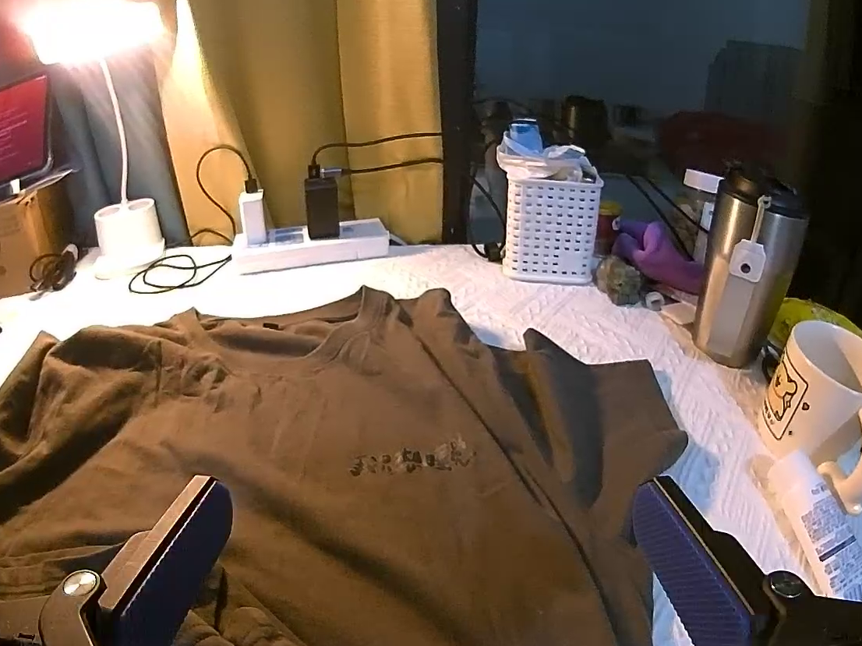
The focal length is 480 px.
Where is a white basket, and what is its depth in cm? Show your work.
Pixel: (552, 217)
Endpoints: (505, 225), (596, 231)
Span in the image = √((596 − 505)² + (231 − 225)²) = 91 px
Physical span ≈ 9.4 cm
Depth = focal length × physical span / span in the image = 480 × 9.4 / 91 = 49.6 cm
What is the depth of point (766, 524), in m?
0.234
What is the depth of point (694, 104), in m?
0.632
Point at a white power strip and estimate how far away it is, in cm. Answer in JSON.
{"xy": [365, 238], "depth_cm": 54.7}
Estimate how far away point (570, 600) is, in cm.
20.0
